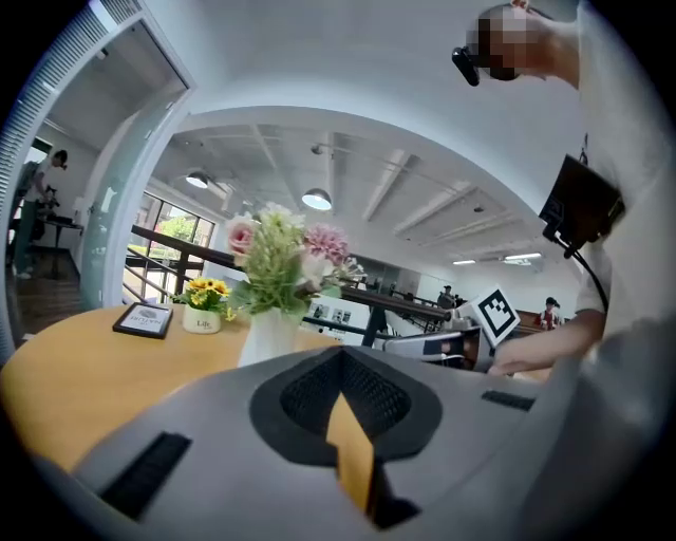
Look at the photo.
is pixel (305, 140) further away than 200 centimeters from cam Yes.
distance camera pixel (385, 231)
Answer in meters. 5.849 meters.
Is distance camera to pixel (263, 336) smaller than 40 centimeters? Yes.
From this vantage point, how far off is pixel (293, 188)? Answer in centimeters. 441.9 centimeters.
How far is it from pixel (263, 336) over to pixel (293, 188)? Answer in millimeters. 5115 millimeters.
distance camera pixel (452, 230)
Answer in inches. 164.1 inches.
